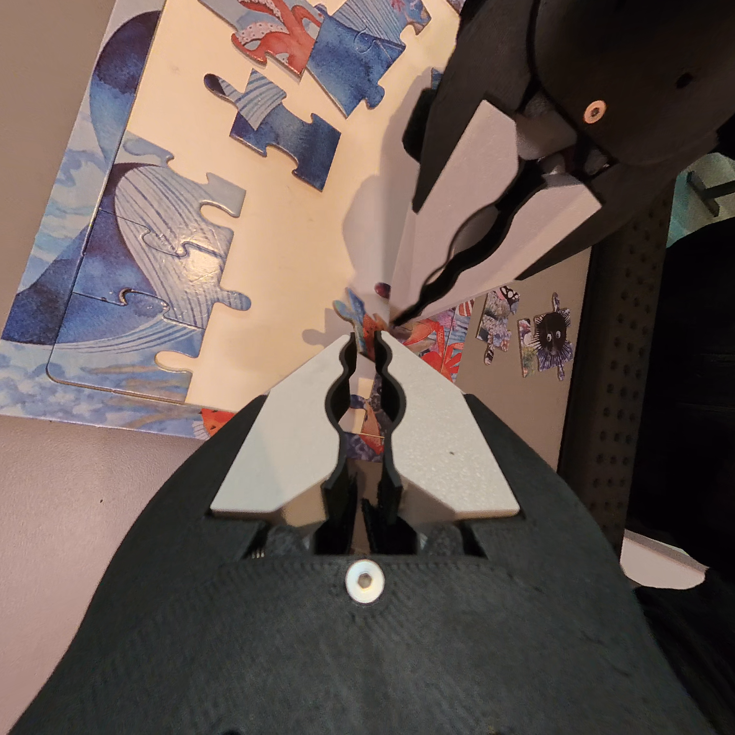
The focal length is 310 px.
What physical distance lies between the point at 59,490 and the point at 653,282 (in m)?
0.460

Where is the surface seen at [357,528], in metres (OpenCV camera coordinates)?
(-0.006, 0.097, 0.185)

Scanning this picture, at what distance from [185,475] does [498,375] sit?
0.220m

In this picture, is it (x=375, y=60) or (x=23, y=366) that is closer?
(x=23, y=366)

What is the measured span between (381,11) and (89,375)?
0.239m

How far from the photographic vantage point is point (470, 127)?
10.5cm

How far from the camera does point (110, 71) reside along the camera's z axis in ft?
0.394

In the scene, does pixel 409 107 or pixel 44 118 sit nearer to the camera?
pixel 44 118

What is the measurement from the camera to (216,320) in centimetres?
14.4

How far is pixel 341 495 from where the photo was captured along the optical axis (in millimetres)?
75

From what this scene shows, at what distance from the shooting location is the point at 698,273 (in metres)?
0.311

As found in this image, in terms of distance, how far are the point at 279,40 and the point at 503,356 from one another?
228mm

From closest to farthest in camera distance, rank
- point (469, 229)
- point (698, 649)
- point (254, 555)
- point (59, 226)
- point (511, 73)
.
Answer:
point (254, 555) → point (511, 73) → point (59, 226) → point (469, 229) → point (698, 649)

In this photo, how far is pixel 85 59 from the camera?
0.382 ft

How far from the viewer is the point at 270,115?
148 millimetres

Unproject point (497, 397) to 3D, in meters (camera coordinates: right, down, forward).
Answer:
(0.100, 0.023, 0.238)

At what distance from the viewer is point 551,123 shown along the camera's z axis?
11.4cm
